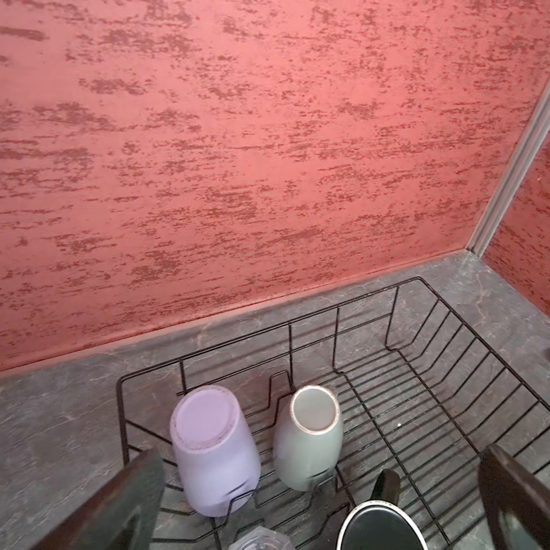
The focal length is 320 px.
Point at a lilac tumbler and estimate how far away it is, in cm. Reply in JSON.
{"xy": [214, 446], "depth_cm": 27.1}
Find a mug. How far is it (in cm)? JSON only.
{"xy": [309, 423], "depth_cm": 32.2}
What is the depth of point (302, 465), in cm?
33.5
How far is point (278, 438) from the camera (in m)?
0.349
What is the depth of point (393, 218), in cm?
65.8
